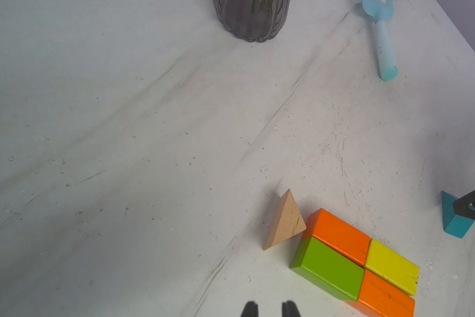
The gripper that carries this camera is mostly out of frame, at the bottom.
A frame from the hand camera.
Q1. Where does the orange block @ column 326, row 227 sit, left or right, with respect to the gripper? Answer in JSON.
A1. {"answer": "right"}

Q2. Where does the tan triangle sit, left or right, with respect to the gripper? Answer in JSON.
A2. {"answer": "right"}

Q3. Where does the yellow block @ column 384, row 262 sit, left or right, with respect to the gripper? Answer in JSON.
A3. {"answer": "right"}

